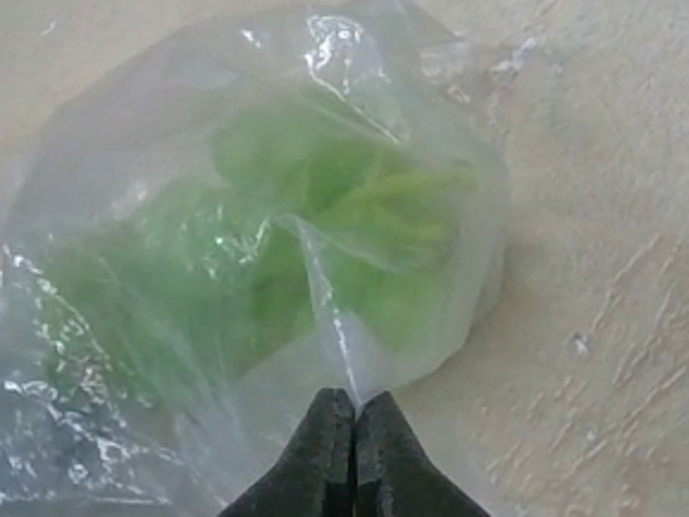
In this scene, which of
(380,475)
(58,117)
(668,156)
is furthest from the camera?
(58,117)

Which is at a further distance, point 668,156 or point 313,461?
point 668,156

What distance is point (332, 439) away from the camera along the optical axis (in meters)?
0.118

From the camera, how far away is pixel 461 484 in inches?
8.63

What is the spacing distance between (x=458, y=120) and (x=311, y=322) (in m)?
0.058

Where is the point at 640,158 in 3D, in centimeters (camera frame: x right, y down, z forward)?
(6.4, -2.1, 20.1)

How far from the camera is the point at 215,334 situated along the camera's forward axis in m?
0.232

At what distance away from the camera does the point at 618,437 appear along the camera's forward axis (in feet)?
0.660

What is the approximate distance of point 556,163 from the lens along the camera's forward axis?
0.211 metres

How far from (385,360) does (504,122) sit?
61 mm

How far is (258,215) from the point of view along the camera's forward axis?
0.731ft

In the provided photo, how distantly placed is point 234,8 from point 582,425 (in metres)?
0.143

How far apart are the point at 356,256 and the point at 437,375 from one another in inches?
1.46

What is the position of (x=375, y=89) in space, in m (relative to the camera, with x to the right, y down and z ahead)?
(0.007, -0.039, 0.222)

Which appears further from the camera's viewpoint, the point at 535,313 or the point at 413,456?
the point at 535,313

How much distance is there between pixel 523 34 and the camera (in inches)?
8.50

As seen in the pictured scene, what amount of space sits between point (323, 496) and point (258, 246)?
129mm

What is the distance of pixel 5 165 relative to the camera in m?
0.299

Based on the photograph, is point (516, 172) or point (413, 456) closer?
point (413, 456)

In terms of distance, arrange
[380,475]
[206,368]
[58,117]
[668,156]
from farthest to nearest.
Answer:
1. [58,117]
2. [206,368]
3. [668,156]
4. [380,475]

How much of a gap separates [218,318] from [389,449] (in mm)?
123

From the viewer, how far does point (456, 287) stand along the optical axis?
0.697 feet

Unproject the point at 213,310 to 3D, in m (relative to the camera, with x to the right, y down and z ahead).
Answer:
(-0.032, 0.013, 0.232)
